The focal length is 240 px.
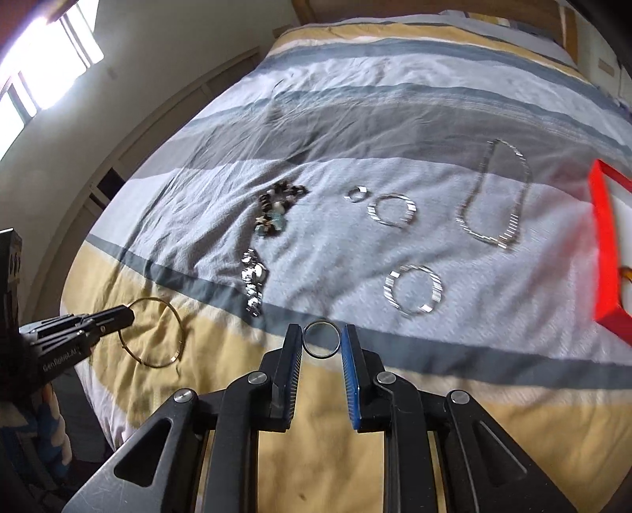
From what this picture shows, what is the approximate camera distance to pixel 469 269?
0.158m

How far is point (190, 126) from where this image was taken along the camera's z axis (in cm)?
56.1

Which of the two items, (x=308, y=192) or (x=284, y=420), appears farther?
(x=308, y=192)

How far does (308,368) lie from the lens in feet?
0.524

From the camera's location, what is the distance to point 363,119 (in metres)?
0.296

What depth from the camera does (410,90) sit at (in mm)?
321

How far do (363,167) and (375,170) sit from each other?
0.015 metres

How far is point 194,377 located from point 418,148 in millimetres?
321

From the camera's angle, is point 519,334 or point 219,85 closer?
point 519,334

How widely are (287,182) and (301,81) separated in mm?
427

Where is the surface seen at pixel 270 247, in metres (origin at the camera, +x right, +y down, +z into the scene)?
(-0.048, -0.021, 0.225)

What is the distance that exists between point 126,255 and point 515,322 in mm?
488

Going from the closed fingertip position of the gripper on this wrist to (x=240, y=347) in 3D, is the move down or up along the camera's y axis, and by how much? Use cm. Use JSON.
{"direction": "down", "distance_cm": 2.6}

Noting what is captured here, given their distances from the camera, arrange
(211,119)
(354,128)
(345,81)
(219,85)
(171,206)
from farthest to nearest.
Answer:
(219,85) → (211,119) → (345,81) → (171,206) → (354,128)

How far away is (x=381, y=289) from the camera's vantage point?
6.83 inches

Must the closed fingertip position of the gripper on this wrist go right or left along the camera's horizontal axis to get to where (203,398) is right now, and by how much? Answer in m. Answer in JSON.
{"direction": "left", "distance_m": 0.042}

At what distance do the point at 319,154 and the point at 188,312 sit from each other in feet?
0.774

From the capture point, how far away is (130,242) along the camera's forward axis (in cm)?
31.3

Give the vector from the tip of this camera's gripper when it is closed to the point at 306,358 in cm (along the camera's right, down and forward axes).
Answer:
(-1.2, 2.7, 3.5)

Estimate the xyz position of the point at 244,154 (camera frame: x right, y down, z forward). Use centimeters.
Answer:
(-11.7, -17.3, 32.6)

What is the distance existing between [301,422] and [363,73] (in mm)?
622

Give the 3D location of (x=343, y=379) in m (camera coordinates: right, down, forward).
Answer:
(0.015, 0.073, 0.150)

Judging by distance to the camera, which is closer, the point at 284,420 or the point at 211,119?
the point at 284,420

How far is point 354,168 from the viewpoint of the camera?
24.6 centimetres

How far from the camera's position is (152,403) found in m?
0.181

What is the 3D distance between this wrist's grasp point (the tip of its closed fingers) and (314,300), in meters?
0.059

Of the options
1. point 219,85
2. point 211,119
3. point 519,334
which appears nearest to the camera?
point 519,334
